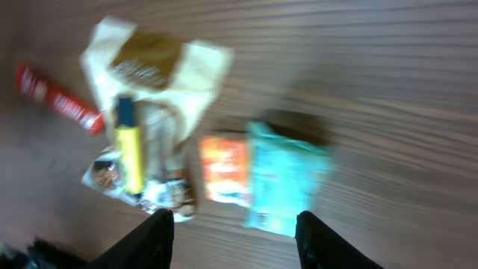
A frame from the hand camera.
| the teal packet ahead of fingertips along the tool axis | 0.12 m |
| gripper lateral delta to the teal packet | 0.05 m to the right |
